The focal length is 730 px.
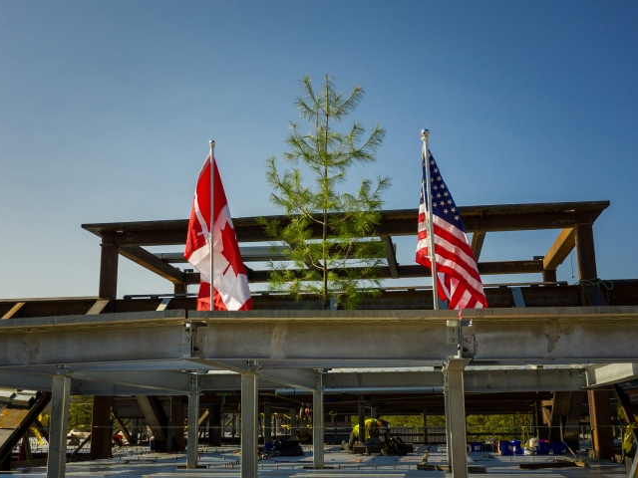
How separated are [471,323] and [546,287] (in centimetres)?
1141

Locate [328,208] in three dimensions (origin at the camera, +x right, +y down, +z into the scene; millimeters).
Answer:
(220, -706, 16968)

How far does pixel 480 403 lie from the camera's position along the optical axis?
3713cm

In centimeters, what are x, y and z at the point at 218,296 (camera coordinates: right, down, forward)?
(-196, 112, 1429)

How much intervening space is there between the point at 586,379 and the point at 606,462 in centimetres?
426

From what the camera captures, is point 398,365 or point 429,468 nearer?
point 398,365

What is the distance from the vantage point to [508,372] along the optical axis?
2166 centimetres

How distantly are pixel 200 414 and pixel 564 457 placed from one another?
65.6 ft

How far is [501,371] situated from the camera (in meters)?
21.8

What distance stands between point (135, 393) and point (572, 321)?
15.5 meters

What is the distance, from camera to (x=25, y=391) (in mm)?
21993

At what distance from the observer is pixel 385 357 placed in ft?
40.3

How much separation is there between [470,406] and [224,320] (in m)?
30.6

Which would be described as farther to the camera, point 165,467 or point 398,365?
point 165,467

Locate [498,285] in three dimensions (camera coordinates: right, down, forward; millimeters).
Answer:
(5713, 1472, 23203)

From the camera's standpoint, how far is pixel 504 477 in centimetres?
1872

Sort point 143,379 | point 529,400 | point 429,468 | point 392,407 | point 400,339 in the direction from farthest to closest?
point 392,407 > point 529,400 > point 429,468 > point 143,379 > point 400,339

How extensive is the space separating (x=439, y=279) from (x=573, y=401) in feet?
52.4

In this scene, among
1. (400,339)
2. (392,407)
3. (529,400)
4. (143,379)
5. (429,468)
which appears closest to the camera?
(400,339)

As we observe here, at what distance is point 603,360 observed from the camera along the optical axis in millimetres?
11902

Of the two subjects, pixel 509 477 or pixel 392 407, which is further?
pixel 392 407

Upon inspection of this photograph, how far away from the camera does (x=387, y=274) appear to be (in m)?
29.6

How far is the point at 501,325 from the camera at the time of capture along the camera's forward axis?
12.1 m
